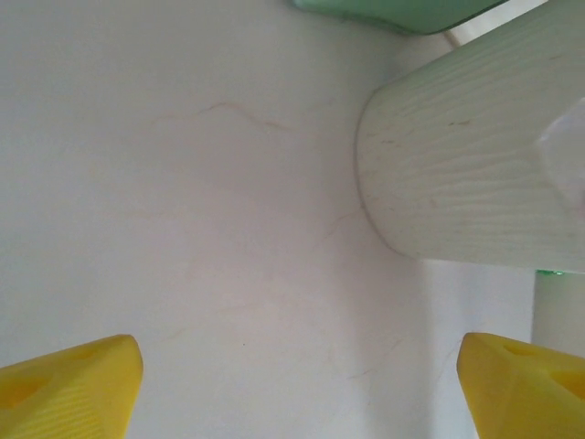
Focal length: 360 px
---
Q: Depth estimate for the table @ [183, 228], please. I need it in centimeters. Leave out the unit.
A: 26.6
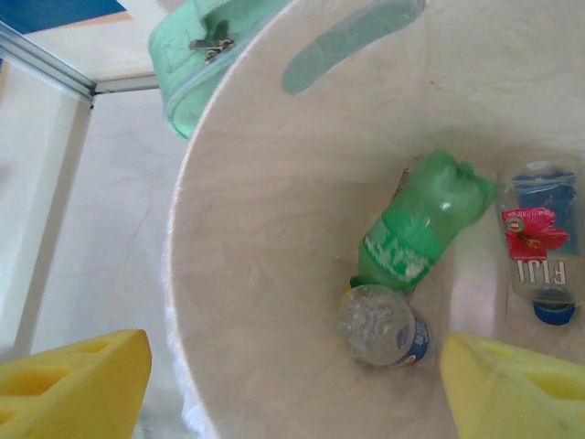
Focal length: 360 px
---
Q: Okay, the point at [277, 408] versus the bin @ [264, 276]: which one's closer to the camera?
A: point at [277, 408]
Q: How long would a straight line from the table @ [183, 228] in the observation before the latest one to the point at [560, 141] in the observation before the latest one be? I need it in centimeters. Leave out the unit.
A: 25.9
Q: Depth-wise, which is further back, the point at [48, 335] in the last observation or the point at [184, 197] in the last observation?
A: point at [48, 335] in the last observation
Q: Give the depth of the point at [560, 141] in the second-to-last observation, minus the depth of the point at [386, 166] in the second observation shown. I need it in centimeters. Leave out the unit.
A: -10.6
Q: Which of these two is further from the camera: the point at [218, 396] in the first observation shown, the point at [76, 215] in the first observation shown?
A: point at [218, 396] in the first observation shown
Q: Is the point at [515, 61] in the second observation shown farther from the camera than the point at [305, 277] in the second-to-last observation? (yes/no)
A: No
